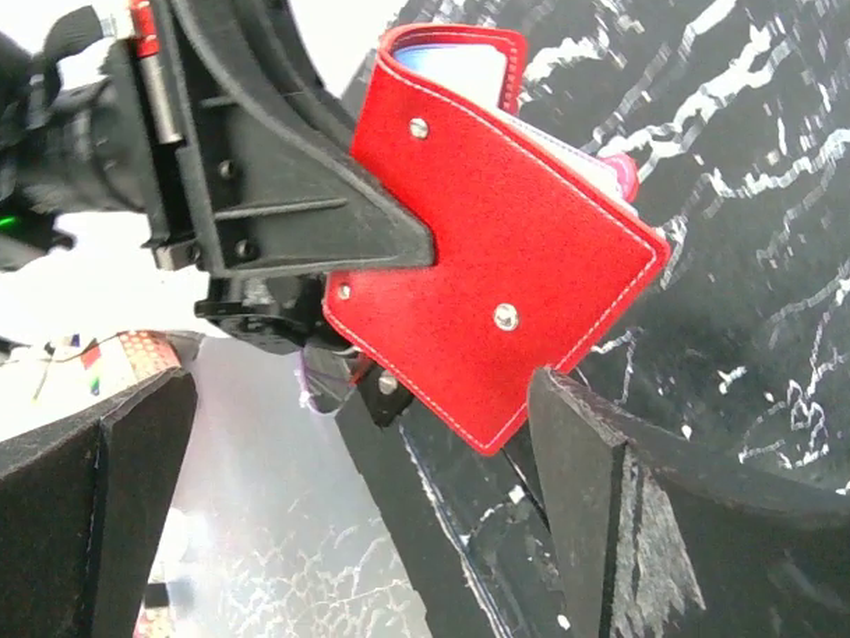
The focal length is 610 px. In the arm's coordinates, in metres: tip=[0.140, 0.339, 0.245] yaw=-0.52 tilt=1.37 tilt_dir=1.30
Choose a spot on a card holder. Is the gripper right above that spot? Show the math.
Card holder: pixel (550, 253)
Where the gripper would land: (741, 460)
Error right in the image ≈ 0.025 m, after correcting for the viewing angle (in raw pixels, the point is left of the landing spot)
Error up in the image ≈ 0.042 m
Image right, in the arm's axes = (cos(yaw), sin(yaw)) = (cos(-0.52), sin(-0.52)) = (0.868, -0.497)
Image up, in the arm's axes = (-sin(yaw), cos(yaw)) = (0.497, 0.868)
Move = error right × image right + error up × image up = 0.025 × (0.868, -0.497) + 0.042 × (0.497, 0.868) = (0.043, 0.024) m
New position = tip + move = (0.140, 0.339) + (0.043, 0.024) = (0.183, 0.363) m
Length of the move = √(0.043² + 0.024²) = 0.049 m
Lined up (within 0.02 m)? 0.049 ≥ 0.02, so no
